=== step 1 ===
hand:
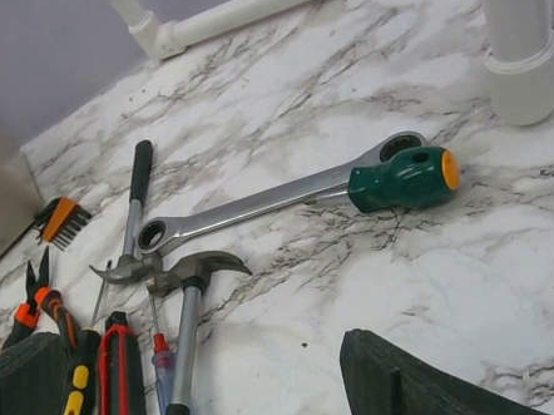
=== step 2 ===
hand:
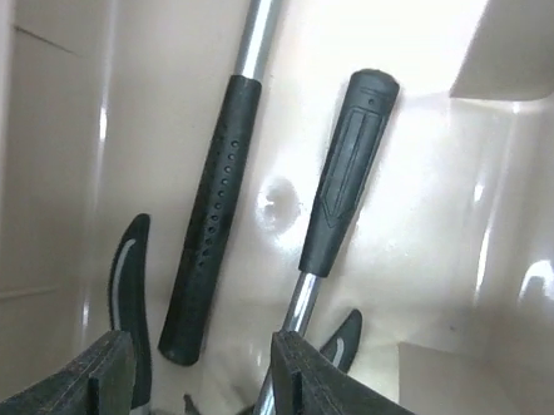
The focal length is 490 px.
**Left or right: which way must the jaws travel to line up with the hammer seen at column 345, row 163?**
right

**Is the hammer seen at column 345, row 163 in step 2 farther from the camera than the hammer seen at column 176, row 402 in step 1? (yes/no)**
no

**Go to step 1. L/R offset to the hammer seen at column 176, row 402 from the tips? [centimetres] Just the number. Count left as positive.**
2

